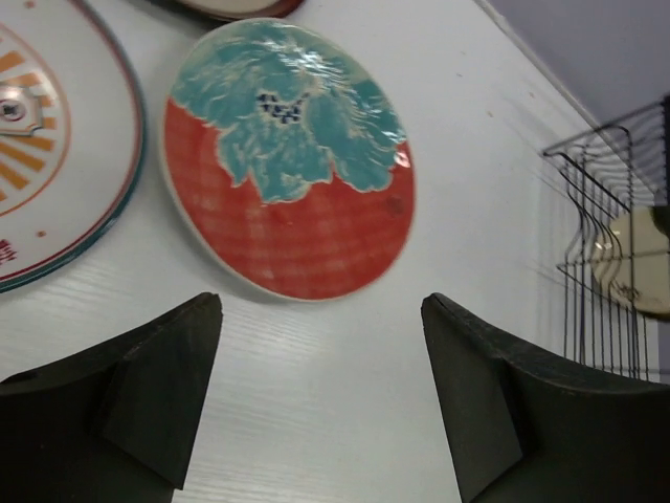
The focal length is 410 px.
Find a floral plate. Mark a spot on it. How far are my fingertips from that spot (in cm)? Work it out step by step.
Where the fingertips would meet: pixel (321, 302), depth ≈ 14.9 cm
Floral plate: pixel (288, 157), depth ≈ 31.2 cm
Forward = object depth - fingertip depth = 31.2 - 14.9 = 16.3 cm
Right of the fingertips ≈ -3.2 cm
Down from the fingertips ≈ -9.2 cm
Distance = sqrt(forward^2 + right^2 + down^2) = sqrt(16.3^2 + (-3.2)^2 + (-9.2)^2) = 19.0 cm
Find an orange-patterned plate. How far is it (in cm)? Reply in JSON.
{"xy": [47, 146], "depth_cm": 22.6}
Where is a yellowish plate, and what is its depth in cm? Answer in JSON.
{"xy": [635, 262], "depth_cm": 57.0}
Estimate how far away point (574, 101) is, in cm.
63.8
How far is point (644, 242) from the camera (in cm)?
56.9
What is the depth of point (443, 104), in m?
0.446
